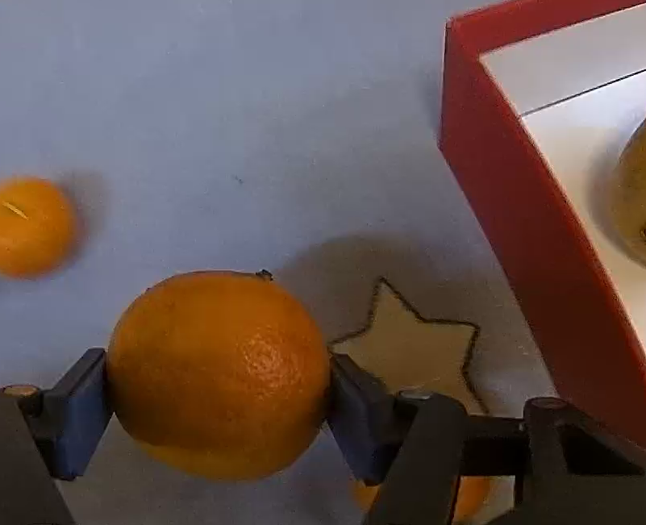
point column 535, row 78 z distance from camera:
21.2cm
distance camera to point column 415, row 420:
9.2cm
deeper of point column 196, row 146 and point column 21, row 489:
Point column 196, row 146
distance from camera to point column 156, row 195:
22.8cm
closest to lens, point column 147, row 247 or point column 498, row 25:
Point column 498, row 25
